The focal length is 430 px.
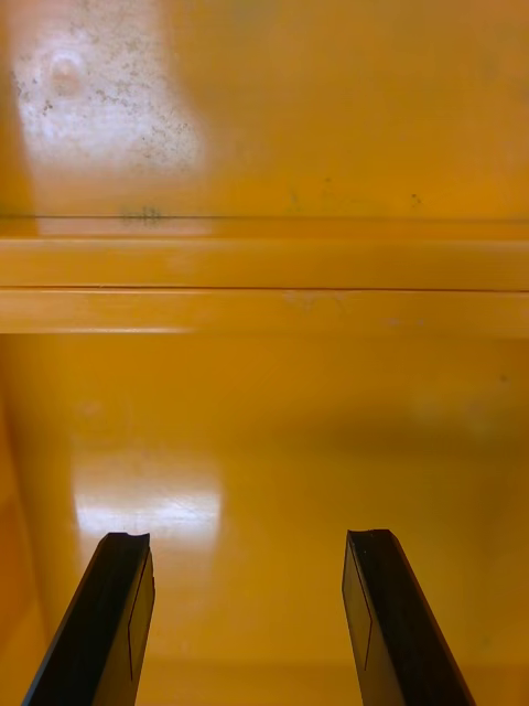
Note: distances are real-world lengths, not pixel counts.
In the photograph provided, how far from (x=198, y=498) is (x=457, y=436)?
0.138 meters

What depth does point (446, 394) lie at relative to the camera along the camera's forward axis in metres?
0.211

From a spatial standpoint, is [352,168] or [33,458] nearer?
[352,168]

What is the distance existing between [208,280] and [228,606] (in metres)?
0.213

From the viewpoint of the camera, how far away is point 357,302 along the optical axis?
5.27 inches

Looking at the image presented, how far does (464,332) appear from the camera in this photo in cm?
13.6

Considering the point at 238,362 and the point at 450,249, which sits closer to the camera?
the point at 450,249

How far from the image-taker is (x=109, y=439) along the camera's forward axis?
0.730 ft

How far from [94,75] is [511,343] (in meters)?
0.218

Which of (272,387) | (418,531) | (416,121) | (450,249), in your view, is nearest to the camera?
(450,249)

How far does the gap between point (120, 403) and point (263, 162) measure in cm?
13.2

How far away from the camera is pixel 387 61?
0.560ft

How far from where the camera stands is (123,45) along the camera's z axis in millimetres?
170

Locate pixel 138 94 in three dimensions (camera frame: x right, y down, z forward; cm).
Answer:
(-4.7, -10.1, 17.6)

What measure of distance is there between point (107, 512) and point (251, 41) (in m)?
0.237

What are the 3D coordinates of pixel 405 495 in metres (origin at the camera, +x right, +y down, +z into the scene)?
(0.080, 0.081, 0.229)

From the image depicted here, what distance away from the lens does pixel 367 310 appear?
135 mm

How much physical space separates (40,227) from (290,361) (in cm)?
12.0

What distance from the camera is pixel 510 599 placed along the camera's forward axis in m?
0.250

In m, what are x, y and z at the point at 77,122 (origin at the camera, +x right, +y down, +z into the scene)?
(-0.074, -0.092, 0.179)

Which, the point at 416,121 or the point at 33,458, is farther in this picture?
the point at 33,458

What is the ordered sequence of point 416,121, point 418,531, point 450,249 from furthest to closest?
point 418,531
point 416,121
point 450,249

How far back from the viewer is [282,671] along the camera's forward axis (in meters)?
0.270
